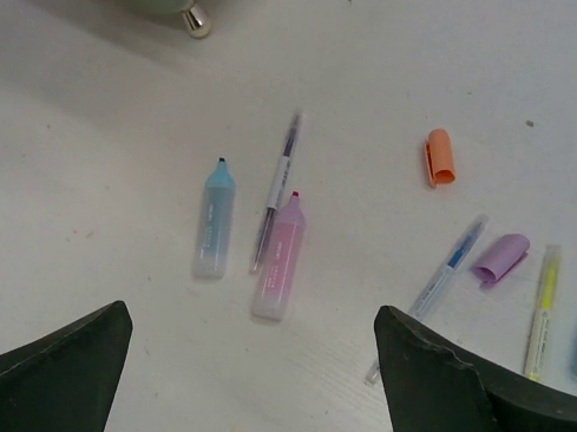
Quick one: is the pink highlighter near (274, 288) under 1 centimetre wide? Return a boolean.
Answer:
False
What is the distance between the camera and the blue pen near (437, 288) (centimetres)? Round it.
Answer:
Approximately 34 centimetres.
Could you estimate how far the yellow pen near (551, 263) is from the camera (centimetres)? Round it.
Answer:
I'd estimate 34 centimetres.
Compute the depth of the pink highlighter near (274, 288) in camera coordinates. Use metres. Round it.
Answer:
That's 0.34 metres.
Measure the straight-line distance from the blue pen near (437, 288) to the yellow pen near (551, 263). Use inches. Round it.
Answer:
They're about 3 inches apart.
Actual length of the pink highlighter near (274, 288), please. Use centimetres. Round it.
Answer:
Best guess, 10 centimetres.
